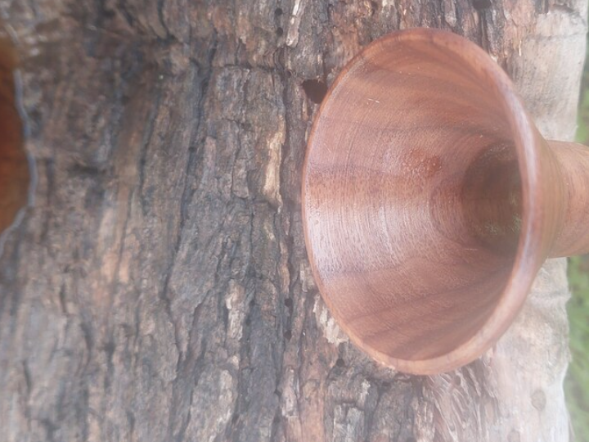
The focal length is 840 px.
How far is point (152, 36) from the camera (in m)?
0.284
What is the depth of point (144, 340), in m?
0.278
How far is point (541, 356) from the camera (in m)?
0.265
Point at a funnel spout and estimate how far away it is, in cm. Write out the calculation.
Position in the image: (584, 199)
Endpoints: (582, 145), (585, 253)
Apparent span = sqrt((585 - 582)^2 + (253 - 145)^2) = 108 px
Actual span ≈ 3.2 cm
Distance from the camera = focal length * actual span / apparent span = 840 * 3.2 / 108 = 24.9 cm
